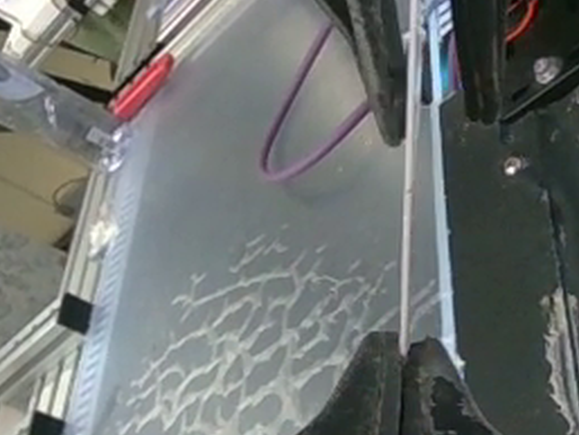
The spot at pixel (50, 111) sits 922 millimetres from the camera.
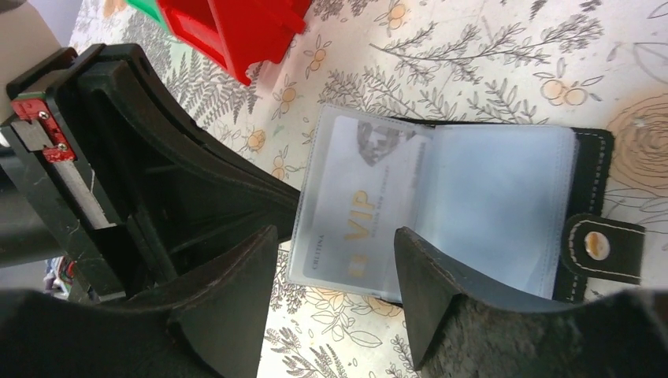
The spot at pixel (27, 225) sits 121 millimetres from the camera.
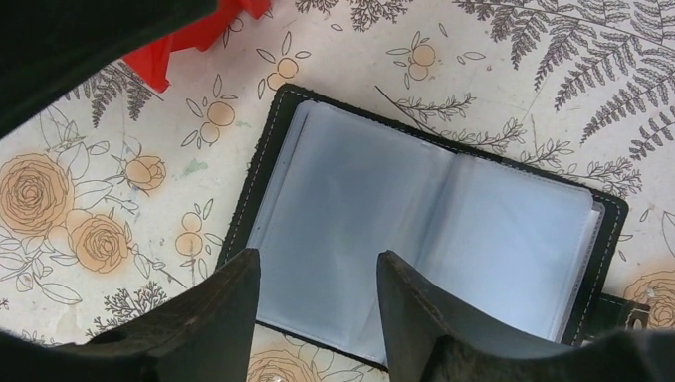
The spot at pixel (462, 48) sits 195 millimetres from the camera.
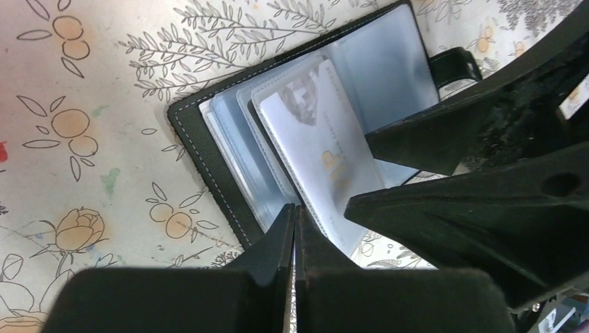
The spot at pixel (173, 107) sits 140 millimetres from the camera.
